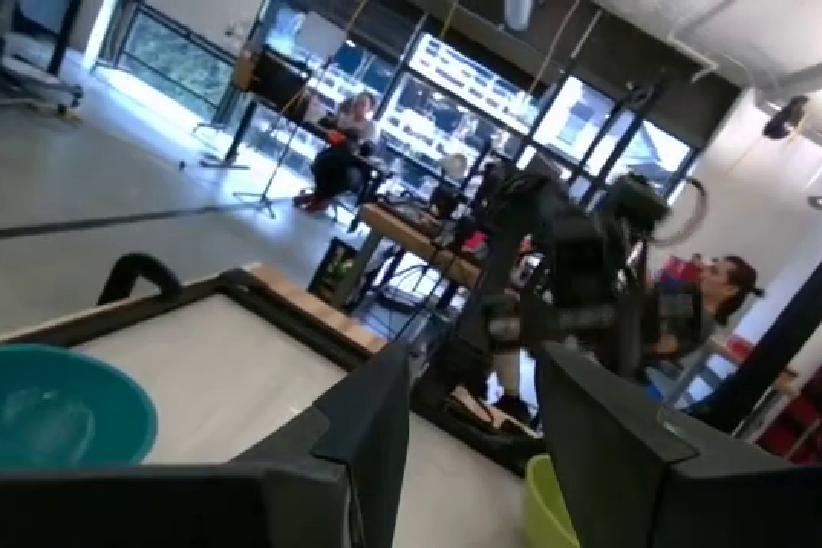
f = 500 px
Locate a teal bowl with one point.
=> x=25, y=421
